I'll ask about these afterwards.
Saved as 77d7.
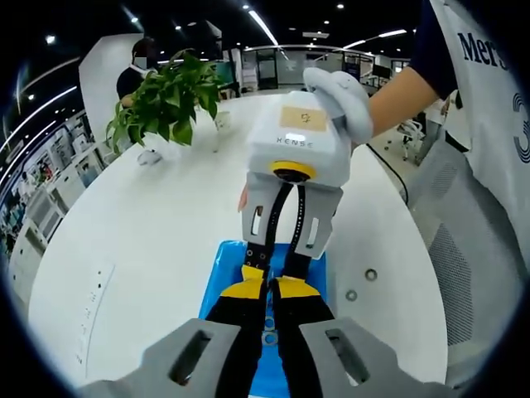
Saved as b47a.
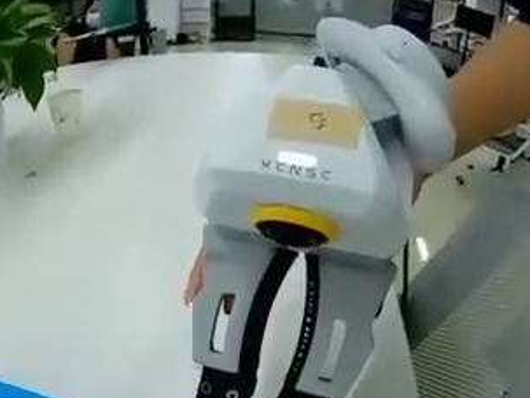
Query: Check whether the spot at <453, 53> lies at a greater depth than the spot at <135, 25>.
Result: Yes.
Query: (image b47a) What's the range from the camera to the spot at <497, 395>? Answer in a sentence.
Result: The spot at <497, 395> appears at a camera distance of 205 millimetres.
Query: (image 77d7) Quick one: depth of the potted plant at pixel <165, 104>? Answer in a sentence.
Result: Along the camera's viewing axis, the potted plant at pixel <165, 104> is 343 millimetres out.
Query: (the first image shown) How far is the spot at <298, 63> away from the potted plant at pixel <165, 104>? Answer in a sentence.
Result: A string stretched from the spot at <298, 63> to the potted plant at pixel <165, 104> would measure 6334 millimetres.
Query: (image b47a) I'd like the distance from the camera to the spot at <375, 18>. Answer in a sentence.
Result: The camera is separated from the spot at <375, 18> by 5587 millimetres.
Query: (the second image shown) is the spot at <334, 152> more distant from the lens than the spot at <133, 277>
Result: No.
